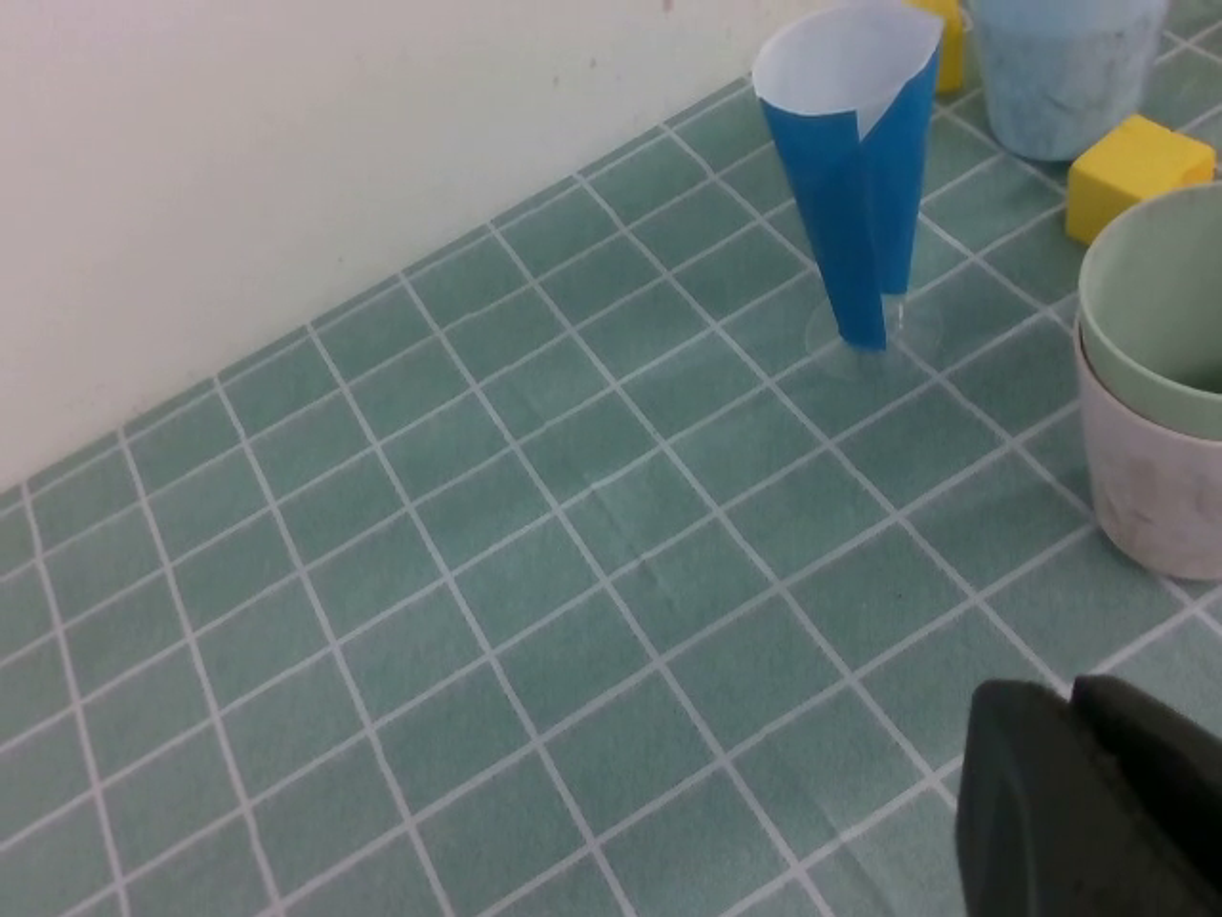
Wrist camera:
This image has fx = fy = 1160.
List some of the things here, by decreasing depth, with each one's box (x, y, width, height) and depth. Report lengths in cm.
yellow block: [909, 0, 57, 94], 51.9 cm
clear glass: [806, 294, 137, 86], 45.1 cm
light blue cup: [970, 0, 199, 160], 44.4 cm
yellow block: [1065, 115, 151, 130], 42.6 cm
blue paper cone: [752, 0, 191, 352], 37.8 cm
green cup: [1079, 183, 143, 258], 33.6 cm
pink cup: [1075, 327, 147, 254], 32.5 cm

